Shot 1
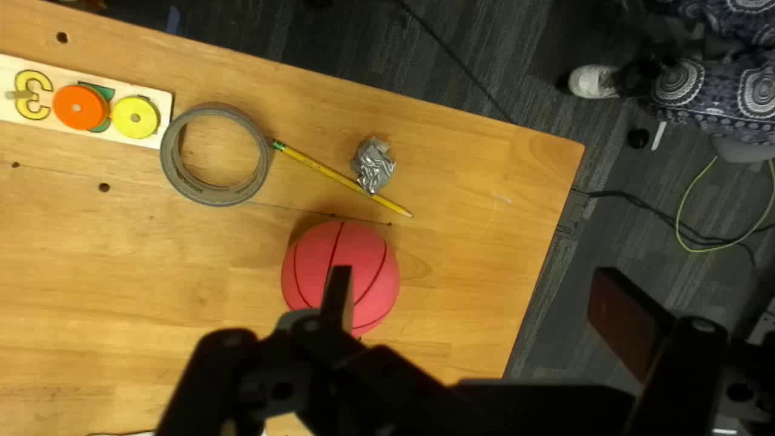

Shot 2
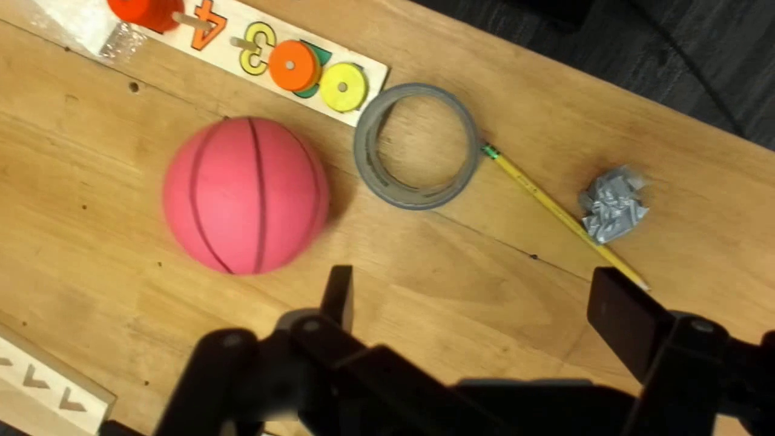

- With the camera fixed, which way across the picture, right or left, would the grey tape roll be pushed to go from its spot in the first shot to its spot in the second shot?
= right
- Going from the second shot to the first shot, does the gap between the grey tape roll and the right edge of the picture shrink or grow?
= grow
